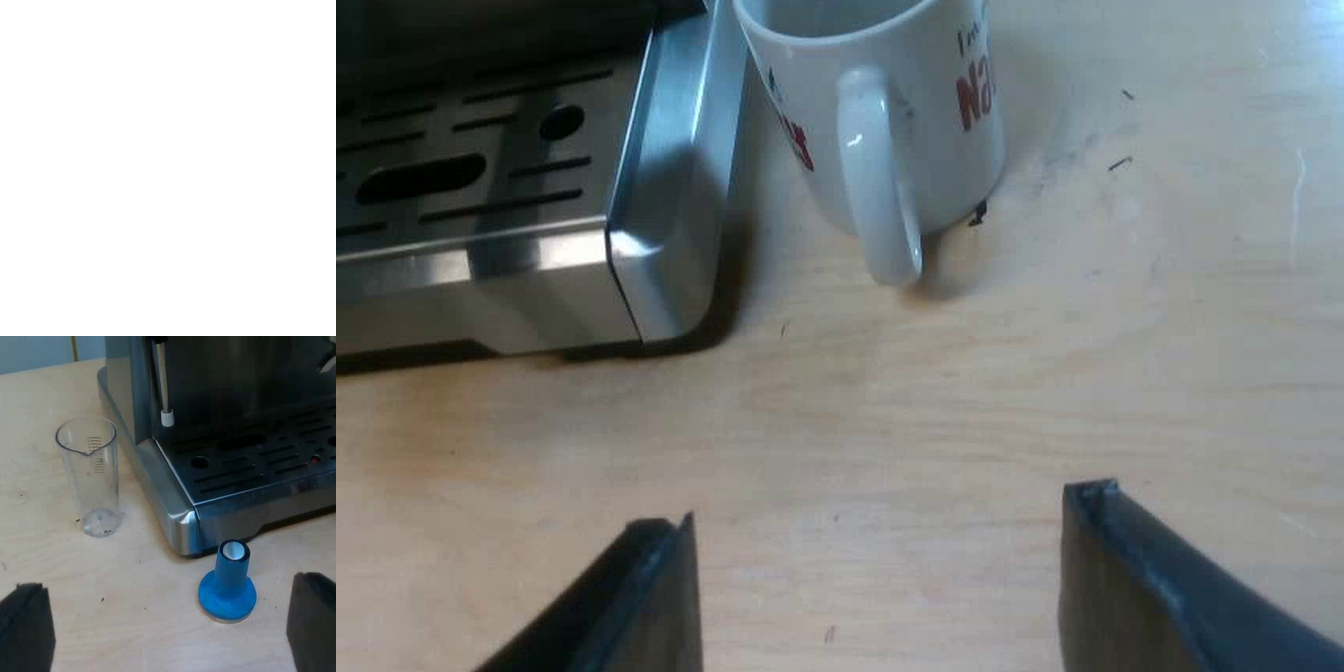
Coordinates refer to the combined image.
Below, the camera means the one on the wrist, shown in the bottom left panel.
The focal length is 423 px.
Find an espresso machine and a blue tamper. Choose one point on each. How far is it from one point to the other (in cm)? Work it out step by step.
Espresso machine: pixel (264, 441), depth ~ 45.7 cm
Blue tamper: pixel (228, 582), depth ~ 34.2 cm
Offset in the image plane ~ 14.6 cm
Depth offset = 45.7 - 34.2 = 11.5 cm
Distance = sqrt(offset in the image plane**2 + depth offset**2) = sqrt(14.6**2 + 11.5**2) = 18.6 cm
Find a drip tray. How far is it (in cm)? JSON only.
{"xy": [292, 455], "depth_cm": 43.3}
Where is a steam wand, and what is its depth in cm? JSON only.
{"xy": [164, 385], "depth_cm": 40.2}
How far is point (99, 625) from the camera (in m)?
0.365
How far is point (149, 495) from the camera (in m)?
0.436
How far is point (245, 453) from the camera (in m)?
0.436
